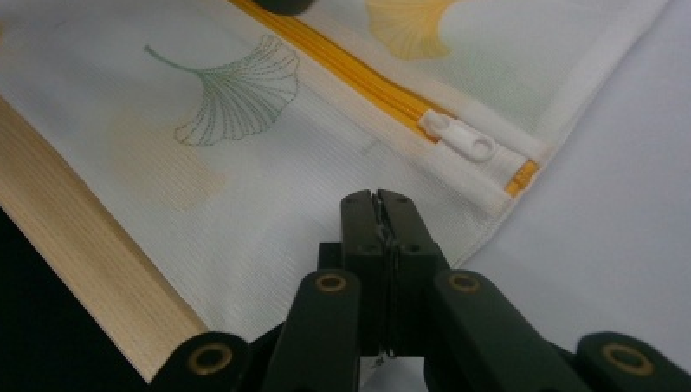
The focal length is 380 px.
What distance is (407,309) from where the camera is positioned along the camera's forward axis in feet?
0.237

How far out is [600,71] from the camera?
0.129 m

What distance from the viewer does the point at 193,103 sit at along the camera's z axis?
0.463 ft

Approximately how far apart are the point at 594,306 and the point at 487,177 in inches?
1.77

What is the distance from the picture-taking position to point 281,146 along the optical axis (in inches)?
5.20

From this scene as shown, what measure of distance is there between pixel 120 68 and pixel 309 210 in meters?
0.102

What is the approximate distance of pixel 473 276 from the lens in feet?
0.228

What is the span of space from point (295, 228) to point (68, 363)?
93mm

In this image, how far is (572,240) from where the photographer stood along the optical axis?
0.357 ft

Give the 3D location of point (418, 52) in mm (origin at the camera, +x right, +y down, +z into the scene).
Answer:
(26, -52, 138)

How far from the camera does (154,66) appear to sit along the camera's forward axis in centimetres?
14.9

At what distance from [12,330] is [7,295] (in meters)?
0.014

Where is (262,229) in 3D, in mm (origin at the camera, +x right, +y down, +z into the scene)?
(-27, 11, 122)

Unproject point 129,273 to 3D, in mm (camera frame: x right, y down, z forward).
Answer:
(-79, 28, 136)

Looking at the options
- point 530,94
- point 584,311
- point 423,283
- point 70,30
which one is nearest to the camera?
point 423,283

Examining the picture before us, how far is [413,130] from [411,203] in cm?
4.1

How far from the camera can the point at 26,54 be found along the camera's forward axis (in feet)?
0.530

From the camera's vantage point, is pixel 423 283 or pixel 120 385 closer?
pixel 423 283

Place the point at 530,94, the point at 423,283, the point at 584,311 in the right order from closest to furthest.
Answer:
the point at 423,283
the point at 584,311
the point at 530,94

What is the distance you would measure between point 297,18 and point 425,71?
57 mm

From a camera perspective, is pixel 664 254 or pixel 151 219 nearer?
pixel 664 254

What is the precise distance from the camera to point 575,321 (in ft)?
0.330
